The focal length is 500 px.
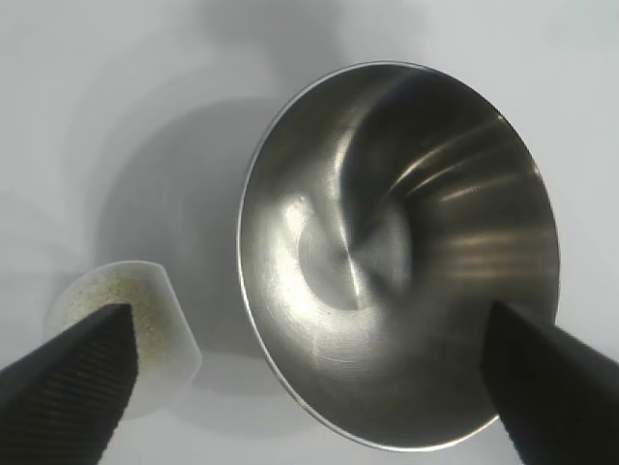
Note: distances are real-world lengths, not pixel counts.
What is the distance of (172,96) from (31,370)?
0.27m

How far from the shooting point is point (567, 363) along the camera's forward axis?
0.296 feet

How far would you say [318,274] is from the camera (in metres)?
0.35

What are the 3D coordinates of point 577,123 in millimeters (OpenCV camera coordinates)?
(251, -92, 482)

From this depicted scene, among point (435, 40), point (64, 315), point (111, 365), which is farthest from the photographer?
point (435, 40)

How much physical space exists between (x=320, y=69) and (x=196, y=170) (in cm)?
12.6

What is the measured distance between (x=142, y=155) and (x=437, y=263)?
0.709ft

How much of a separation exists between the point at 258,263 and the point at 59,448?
24.3 centimetres

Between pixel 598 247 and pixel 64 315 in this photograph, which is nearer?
pixel 64 315

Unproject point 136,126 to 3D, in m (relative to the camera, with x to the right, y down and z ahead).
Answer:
(-0.115, -0.060, 0.322)

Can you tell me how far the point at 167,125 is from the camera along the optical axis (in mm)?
329

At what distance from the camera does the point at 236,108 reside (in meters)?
0.35

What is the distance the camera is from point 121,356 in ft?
0.37

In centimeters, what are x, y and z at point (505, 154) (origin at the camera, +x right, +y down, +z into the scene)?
(12.1, -4.1, 31.9)

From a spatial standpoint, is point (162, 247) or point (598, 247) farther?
point (598, 247)

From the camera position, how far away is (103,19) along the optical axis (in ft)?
1.06

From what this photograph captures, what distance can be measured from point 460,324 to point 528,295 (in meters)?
0.05

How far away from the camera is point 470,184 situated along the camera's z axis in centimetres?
33.9

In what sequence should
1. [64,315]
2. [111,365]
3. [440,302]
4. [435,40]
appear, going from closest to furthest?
[111,365] → [64,315] → [440,302] → [435,40]

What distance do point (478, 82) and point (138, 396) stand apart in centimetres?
36.5

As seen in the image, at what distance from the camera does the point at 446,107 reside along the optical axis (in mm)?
313

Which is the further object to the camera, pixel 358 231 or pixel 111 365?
pixel 358 231

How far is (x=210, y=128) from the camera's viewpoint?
1.118 feet
